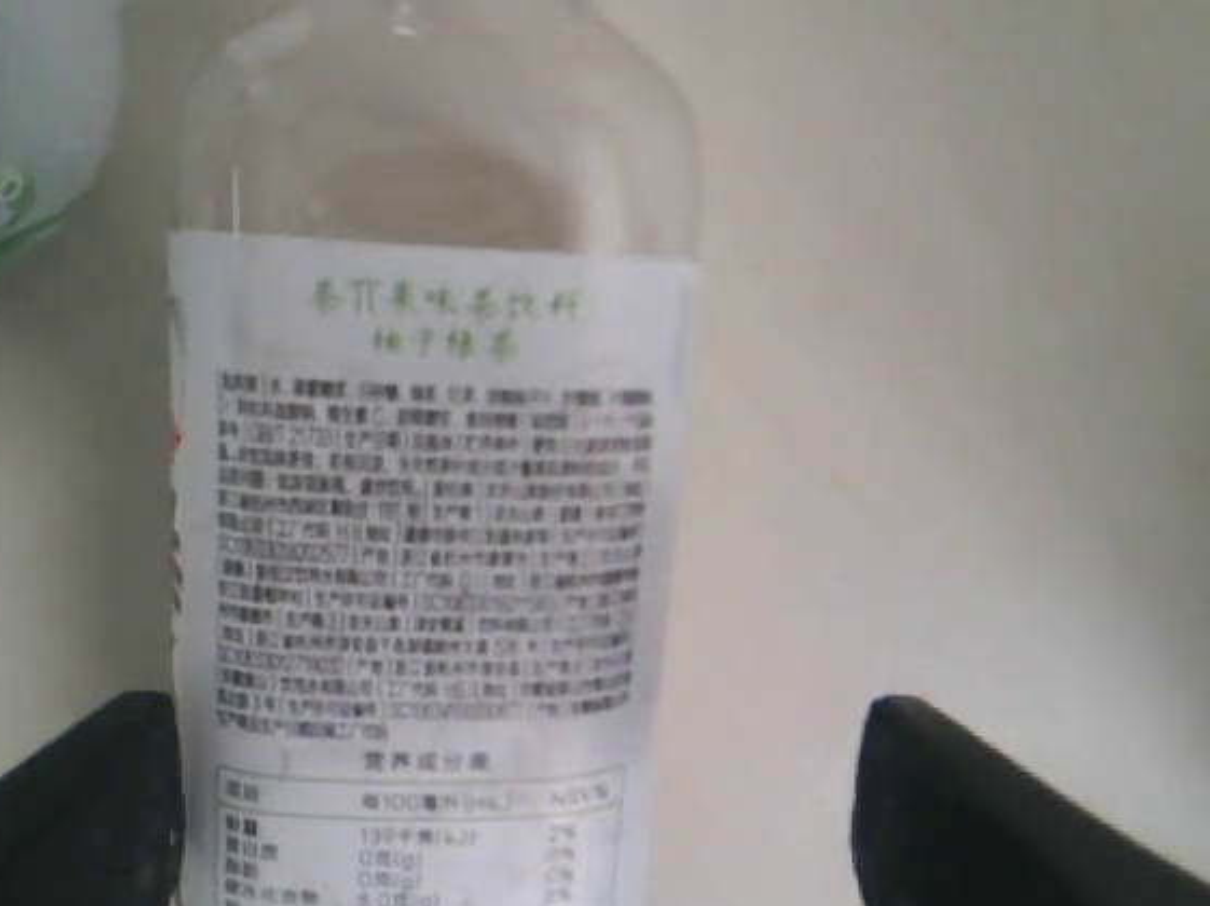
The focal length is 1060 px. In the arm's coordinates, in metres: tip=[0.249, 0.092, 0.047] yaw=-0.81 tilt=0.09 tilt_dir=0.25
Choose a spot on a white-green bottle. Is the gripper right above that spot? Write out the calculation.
White-green bottle: pixel (369, 613)
Where the gripper would land: (530, 774)
Gap right in the picture ≈ -0.017 m
Gap up in the picture ≈ 0.019 m
Picture right, in the arm's axes = (cos(yaw), sin(yaw)) = (cos(-0.81), sin(-0.81)) = (0.689, -0.724)
Picture up, in the arm's axes = (-sin(yaw), cos(yaw)) = (0.724, 0.689)
Move = gap right * picture right + gap up * picture up = -0.017 * (0.689, -0.724) + 0.019 * (0.724, 0.689) = (0.002, 0.025) m
Target = tip + move = (0.249, 0.092) + (0.002, 0.025) = (0.251, 0.117) m
Distance to move = sqrt(0.002^2 + 0.025^2) = 0.025 m
Lined up (within 0.02 m)? 0.025 >= 0.02, so no
